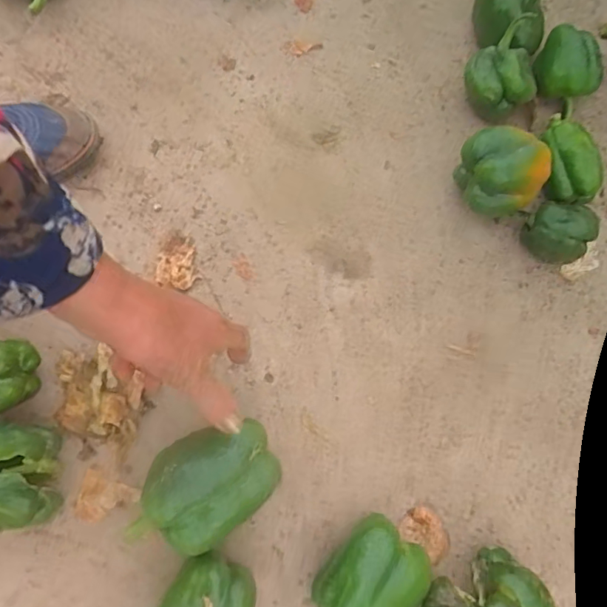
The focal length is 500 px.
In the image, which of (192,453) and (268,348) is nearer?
(192,453)

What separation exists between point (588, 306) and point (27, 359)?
0.503 metres

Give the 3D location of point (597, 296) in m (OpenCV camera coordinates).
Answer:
(0.279, -0.007, 0.468)

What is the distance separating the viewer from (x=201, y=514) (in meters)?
0.346

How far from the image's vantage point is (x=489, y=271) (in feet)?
1.542

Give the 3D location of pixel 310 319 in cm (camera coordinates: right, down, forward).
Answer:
(0.6, 1.4, 45.8)

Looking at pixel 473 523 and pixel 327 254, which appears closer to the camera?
pixel 473 523

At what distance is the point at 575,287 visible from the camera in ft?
1.542

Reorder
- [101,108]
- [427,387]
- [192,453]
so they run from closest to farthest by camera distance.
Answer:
[192,453], [427,387], [101,108]

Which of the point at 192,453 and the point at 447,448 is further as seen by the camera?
the point at 447,448

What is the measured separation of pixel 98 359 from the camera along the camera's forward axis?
1.435 ft

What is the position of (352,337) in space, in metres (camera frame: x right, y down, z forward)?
(0.045, 0.031, 0.454)

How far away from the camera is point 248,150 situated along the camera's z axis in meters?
0.508

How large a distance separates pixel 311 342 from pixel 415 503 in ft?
0.528

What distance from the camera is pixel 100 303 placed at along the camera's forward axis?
0.276 meters

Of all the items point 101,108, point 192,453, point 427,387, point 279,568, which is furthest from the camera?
point 101,108

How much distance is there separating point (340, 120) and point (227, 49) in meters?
0.147

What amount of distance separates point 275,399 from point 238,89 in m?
0.327

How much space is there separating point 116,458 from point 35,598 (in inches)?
4.75

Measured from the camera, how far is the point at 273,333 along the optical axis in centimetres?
45.6

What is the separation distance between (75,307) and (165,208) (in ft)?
0.767

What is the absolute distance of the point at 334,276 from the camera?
47.0cm

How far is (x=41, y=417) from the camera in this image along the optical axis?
0.434 metres
